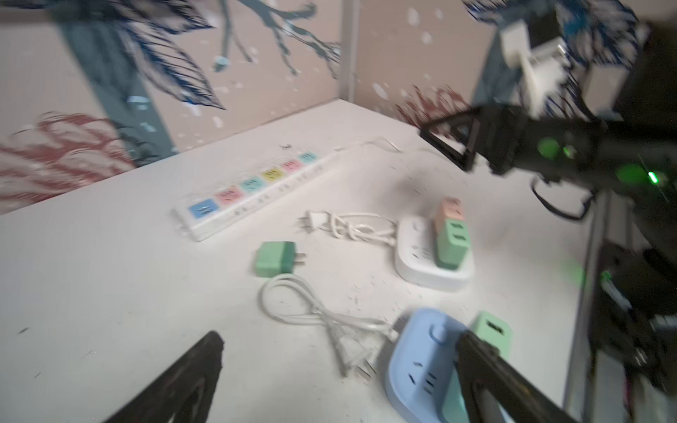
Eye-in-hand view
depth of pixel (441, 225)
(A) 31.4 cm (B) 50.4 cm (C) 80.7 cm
(A)

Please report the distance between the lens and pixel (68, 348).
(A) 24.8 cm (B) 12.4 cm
(A)

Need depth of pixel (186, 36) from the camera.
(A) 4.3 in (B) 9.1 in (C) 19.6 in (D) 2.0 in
(C)

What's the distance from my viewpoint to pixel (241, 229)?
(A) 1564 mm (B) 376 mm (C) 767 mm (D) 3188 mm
(B)

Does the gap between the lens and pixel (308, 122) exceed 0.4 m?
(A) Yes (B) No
(A)

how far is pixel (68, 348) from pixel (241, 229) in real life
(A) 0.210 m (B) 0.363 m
(A)

